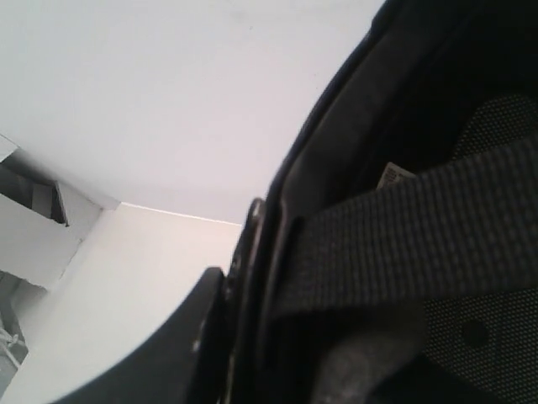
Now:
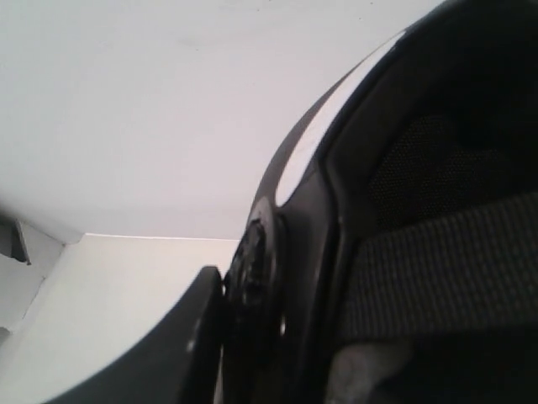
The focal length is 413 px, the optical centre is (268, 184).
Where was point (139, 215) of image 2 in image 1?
[176, 193]
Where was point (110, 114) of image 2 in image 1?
[145, 89]
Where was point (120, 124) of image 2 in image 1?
[156, 102]
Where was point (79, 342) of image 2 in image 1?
[111, 315]
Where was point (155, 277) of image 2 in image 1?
[189, 258]
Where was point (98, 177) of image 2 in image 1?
[134, 151]
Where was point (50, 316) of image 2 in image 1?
[84, 282]
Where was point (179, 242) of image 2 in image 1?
[216, 224]
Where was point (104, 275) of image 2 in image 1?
[139, 248]
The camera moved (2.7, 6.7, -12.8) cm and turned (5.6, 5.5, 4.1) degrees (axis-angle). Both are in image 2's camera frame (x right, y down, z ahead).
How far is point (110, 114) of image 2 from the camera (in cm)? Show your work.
Match in image 1: (145, 89)
Lens distortion: small
Corrected for the turn = (145, 89) rotated by (-5.6, -5.5, -4.1) degrees = (98, 139)
Disparity in y = 139 − 114 = 25 px
Pixels from centre = 139 − 184 = -45 px
Depth = (focal length × move down − pixels from centre × move ahead) / disparity = (413 × 6.7 − (-45) × (-12.8)) / 25 = (2767.1 − 576) / 25 = 2191.1 / 25 = 87.6 cm
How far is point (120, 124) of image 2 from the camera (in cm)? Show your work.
Match in image 1: (156, 102)
Lens distortion: small
Corrected for the turn = (156, 102) rotated by (-5.6, -5.5, -4.1) degrees = (110, 151)
Disparity in y = 151 − 124 = 27 px
Pixels from centre = 151 − 184 = -33 px
Depth = (focal length × move down − pixels from centre × move ahead) / disparity = (413 × 6.7 − (-33) × (-12.8)) / 27 = (2767.1 − 422.4) / 27 = 2344.7 / 27 = 86.8 cm
